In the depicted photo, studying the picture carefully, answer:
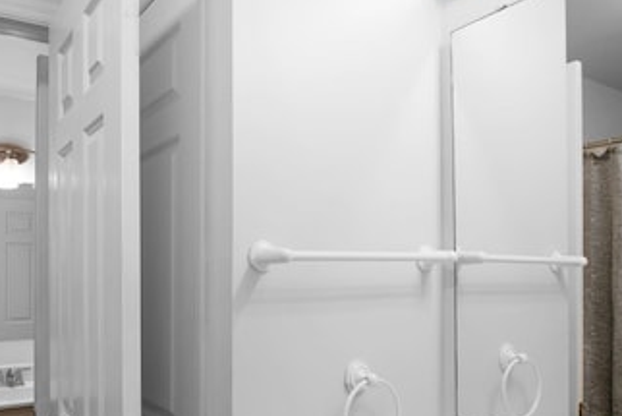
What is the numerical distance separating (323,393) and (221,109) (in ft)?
2.00

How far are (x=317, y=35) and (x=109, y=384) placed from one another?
819 mm

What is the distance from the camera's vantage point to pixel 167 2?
4.50ft

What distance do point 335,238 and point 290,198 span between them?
137mm

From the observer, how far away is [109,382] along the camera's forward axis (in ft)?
3.14

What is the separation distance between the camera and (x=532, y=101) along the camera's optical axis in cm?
128

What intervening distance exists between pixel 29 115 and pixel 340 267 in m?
3.06

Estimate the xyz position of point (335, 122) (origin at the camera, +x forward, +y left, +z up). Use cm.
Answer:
(122, -4, 17)

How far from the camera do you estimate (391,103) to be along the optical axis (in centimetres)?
133

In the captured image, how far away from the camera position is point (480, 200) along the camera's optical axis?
134 cm

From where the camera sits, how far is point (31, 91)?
343 cm

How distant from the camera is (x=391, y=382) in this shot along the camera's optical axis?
4.12 feet

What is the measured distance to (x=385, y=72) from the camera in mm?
1330

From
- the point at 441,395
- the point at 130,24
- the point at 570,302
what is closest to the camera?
the point at 130,24

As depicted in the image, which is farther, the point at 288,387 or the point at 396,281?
the point at 396,281

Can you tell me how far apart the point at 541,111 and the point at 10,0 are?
4.63 ft

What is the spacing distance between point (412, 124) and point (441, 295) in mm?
415

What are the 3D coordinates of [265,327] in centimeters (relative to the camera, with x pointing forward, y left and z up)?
(106, 9, -23)

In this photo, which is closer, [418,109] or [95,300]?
[95,300]

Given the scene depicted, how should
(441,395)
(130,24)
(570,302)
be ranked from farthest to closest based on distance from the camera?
(441,395) → (570,302) → (130,24)

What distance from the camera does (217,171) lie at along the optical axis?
3.57 ft

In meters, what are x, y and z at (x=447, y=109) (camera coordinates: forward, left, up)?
(1.43, -0.32, 0.23)

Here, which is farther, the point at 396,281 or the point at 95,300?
the point at 396,281
